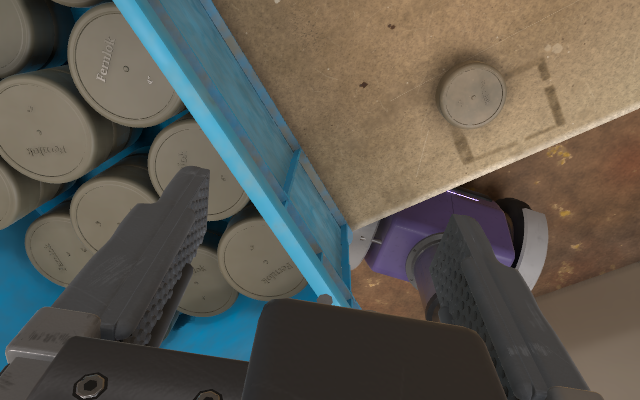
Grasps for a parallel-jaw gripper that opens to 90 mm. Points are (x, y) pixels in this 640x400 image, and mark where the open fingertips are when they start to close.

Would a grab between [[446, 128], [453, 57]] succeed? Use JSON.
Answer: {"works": true}

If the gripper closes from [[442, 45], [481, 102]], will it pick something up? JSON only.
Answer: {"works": false, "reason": "finger_hits_object"}

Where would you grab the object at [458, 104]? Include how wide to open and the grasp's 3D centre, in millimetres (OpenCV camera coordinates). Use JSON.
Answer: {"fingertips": [[446, 124], [490, 61]], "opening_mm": 90, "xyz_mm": [188, -135, 519]}

